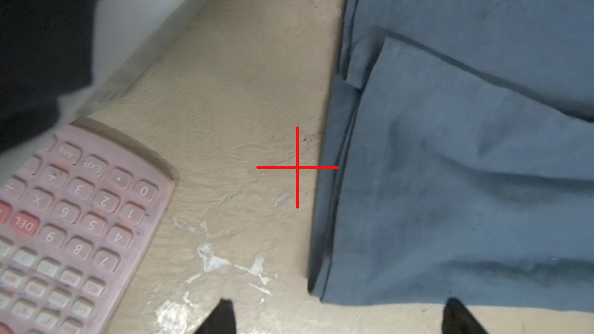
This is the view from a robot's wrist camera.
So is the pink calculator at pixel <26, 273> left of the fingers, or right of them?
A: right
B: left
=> B
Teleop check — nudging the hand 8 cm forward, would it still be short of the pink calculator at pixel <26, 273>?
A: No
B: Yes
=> A
